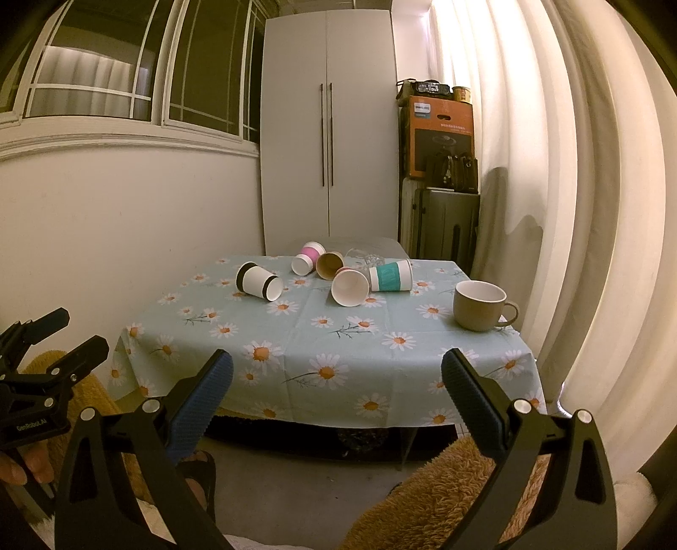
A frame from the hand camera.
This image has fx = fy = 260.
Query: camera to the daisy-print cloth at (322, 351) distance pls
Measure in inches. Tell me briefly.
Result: The depth of the daisy-print cloth at (322, 351) is 15.0 in.
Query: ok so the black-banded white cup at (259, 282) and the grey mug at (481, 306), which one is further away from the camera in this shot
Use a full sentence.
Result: For the black-banded white cup at (259, 282) versus the grey mug at (481, 306), the deeper object is the black-banded white cup.
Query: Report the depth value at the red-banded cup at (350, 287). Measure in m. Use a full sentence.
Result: The red-banded cup at (350, 287) is at a depth of 0.513 m.
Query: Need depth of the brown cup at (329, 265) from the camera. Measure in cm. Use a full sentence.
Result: The estimated depth of the brown cup at (329, 265) from the camera is 65.3 cm.
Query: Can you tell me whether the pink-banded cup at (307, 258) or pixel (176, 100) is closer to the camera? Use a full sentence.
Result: Comparing the pink-banded cup at (307, 258) and pixel (176, 100), the smaller distance from the camera belongs to the pink-banded cup at (307, 258).
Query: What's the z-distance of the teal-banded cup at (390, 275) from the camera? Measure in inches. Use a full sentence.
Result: From the viewpoint of this photo, the teal-banded cup at (390, 275) is 21.7 in away.
